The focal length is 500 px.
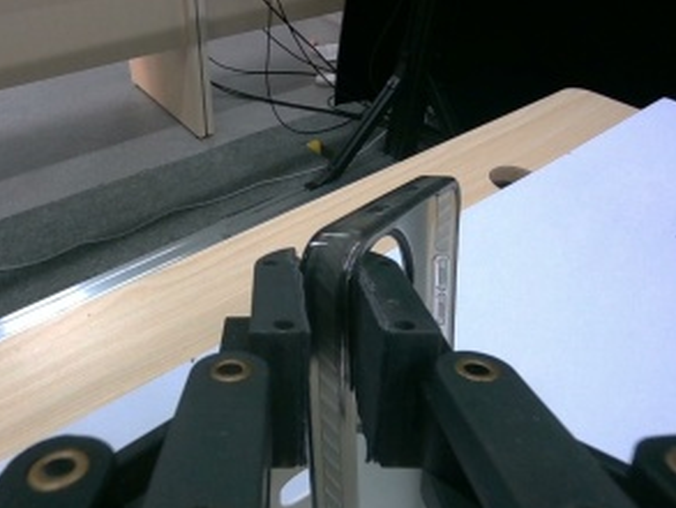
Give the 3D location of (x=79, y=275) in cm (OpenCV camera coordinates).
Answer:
(-67.6, 5.7, 123.9)

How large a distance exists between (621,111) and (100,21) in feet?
4.24

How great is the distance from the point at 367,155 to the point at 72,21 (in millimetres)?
977

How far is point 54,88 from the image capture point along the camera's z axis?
195.9 cm

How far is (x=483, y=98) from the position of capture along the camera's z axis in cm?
142.8

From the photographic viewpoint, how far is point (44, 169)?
154.5 centimetres

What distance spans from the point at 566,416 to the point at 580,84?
1.13 meters

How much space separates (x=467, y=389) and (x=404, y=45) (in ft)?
5.04

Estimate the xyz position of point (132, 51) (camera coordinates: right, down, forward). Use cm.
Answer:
(-61.0, -60.0, 142.6)

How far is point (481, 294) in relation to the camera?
1.154 ft

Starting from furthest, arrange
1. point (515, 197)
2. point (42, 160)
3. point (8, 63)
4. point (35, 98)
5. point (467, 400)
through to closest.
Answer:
point (35, 98), point (42, 160), point (8, 63), point (515, 197), point (467, 400)

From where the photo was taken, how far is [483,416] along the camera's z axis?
0.06 meters

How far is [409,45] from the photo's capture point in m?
1.44

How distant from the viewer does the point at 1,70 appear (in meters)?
1.22

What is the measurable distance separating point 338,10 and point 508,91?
29.21 inches

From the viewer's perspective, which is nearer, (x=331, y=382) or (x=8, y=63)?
(x=331, y=382)

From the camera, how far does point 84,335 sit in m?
0.32

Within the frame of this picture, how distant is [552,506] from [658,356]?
0.33 m

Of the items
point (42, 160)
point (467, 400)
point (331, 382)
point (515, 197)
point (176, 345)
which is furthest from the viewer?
point (42, 160)

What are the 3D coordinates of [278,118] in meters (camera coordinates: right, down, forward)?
(-0.232, -0.513, 1.894)

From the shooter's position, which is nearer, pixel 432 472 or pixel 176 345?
pixel 432 472

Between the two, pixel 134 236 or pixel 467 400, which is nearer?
pixel 467 400

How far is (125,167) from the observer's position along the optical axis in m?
1.59
